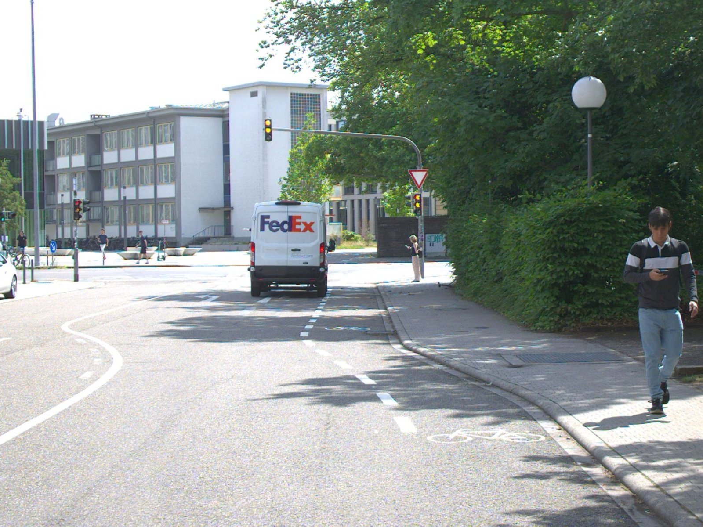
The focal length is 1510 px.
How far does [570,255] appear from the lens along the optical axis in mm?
22455

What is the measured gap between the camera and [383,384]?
16.0 metres

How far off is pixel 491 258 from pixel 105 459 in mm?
24396

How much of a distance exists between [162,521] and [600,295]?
15.6m

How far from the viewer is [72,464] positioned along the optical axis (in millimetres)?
10246

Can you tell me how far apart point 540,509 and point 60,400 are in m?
6.92

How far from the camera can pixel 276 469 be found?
33.0 ft

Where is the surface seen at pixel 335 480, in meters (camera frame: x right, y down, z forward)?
(-0.10, 1.37, 9.55)

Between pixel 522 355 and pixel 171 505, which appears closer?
pixel 171 505

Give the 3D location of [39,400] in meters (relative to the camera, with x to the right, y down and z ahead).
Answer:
(-2.95, 1.29, 14.30)

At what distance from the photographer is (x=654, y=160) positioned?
28.3m

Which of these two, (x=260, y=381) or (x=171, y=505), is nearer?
(x=171, y=505)

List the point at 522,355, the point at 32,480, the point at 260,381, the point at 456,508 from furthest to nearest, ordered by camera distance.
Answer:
1. the point at 522,355
2. the point at 260,381
3. the point at 32,480
4. the point at 456,508

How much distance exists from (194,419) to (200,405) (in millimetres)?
1032

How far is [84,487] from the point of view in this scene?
9.26m

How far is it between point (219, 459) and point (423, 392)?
487 cm

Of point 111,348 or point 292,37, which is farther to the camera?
point 292,37

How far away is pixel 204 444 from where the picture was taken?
11.2m

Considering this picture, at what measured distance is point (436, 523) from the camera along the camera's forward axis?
8.12 metres

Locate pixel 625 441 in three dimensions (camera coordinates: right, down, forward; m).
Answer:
(2.02, 1.30, 11.06)

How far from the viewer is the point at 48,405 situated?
14.0 meters

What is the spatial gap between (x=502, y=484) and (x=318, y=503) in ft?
4.72

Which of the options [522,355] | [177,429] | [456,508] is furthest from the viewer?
[522,355]
